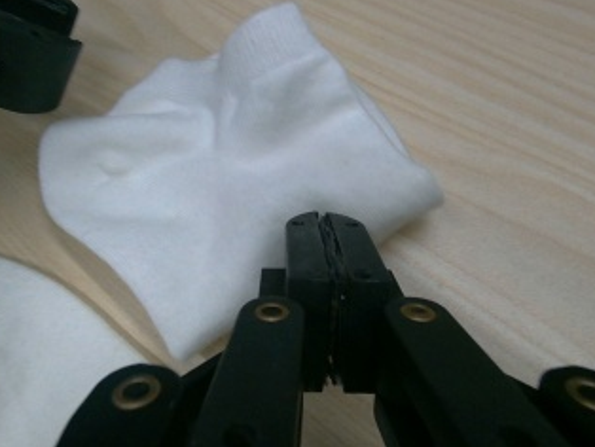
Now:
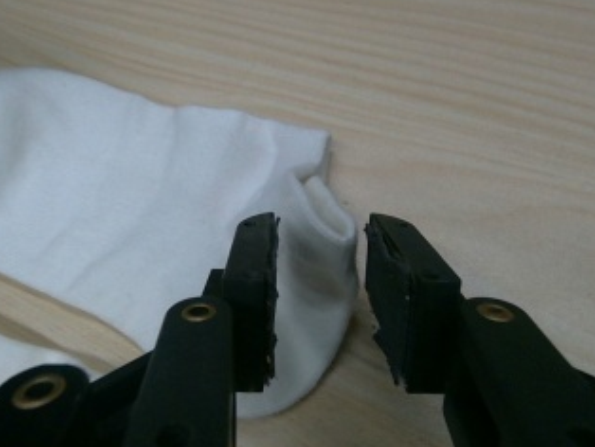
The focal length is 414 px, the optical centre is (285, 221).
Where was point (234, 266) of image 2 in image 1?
on the gripper
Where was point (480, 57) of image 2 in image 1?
out of view
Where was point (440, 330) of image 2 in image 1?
on the gripper
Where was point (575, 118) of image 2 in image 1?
out of view
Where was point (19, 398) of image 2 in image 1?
on the gripper
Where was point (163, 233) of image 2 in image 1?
hidden
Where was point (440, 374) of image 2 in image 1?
on the gripper
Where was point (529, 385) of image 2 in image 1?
on the gripper
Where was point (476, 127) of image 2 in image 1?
out of view
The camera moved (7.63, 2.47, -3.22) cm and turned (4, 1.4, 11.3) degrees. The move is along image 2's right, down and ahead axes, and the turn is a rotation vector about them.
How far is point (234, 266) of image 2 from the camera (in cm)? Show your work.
Match in image 1: it moves with the camera, so can't triangulate
Depth ≈ 7.6 cm
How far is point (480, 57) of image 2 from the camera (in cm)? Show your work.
Match in image 1: out of view, so can't triangulate
Depth ≈ 15.6 cm
